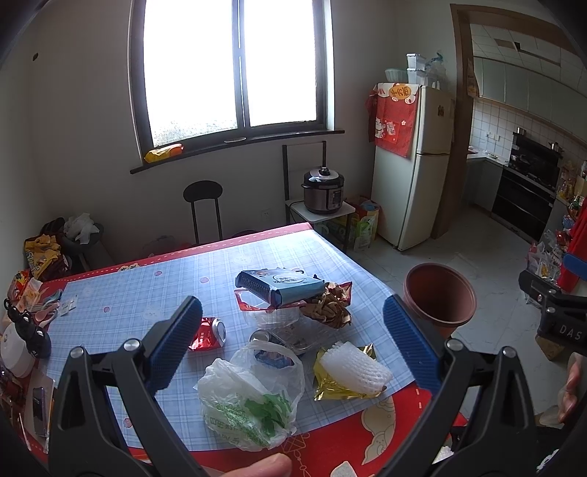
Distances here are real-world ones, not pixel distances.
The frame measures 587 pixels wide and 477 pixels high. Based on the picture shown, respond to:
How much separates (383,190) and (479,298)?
4.066ft

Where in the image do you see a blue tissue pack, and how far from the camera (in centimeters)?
[279,286], 39.4 centimeters

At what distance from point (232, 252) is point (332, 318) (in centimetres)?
43.3

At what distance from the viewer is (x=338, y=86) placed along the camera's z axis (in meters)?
1.467

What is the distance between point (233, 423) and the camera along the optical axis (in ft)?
0.763

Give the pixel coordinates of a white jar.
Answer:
[14, 352]

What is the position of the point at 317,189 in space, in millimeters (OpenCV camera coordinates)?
(155, -295, 1423)

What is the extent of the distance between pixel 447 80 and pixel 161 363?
2095 millimetres

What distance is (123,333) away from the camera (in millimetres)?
435

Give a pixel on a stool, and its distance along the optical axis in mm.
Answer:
(203, 191), 1240 mm

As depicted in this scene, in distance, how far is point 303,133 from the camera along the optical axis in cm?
154.3

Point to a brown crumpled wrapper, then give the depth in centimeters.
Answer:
[330,304], 41.2 centimeters

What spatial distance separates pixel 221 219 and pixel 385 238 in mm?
1413

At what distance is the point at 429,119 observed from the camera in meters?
1.206

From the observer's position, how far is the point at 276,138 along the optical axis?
146.5cm

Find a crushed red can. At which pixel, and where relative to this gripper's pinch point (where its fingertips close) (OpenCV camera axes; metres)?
[209,334], offset (-0.179, 0.173, 0.294)

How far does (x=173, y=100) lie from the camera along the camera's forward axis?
1.128m

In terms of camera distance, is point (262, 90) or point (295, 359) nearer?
point (295, 359)

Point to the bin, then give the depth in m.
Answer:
(440, 293), 0.669 m

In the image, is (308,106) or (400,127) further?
(308,106)

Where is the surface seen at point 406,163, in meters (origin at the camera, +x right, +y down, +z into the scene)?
(0.843, -0.545, 1.483)

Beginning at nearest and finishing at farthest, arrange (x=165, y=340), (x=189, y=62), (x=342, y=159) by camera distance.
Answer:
(x=165, y=340), (x=189, y=62), (x=342, y=159)

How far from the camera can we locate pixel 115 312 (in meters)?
0.490
